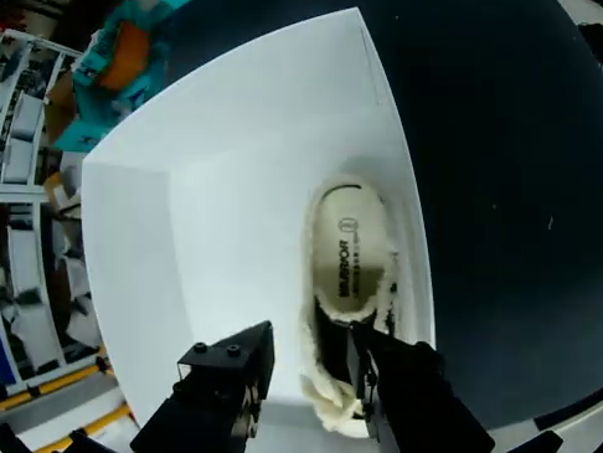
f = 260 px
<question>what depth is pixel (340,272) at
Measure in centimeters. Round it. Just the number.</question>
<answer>23</answer>
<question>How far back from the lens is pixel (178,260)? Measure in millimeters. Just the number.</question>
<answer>330</answer>
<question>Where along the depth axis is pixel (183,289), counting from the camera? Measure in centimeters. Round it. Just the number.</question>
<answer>33</answer>
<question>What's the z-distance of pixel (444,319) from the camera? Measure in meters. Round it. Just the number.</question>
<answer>0.22</answer>
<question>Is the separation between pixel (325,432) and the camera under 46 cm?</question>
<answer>yes</answer>
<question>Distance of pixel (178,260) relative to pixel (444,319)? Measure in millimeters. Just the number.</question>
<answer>333</answer>
